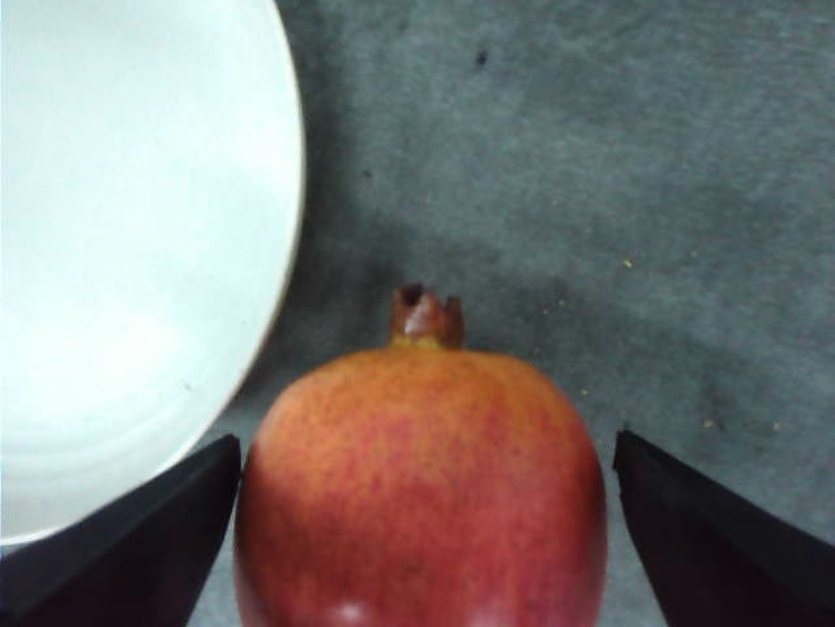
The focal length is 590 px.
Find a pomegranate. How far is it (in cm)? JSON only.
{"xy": [422, 486], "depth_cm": 9.2}
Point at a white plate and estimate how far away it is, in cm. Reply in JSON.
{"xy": [151, 120], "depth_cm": 17.0}
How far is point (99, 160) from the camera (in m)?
0.173
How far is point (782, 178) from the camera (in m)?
0.147
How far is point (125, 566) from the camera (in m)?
0.083
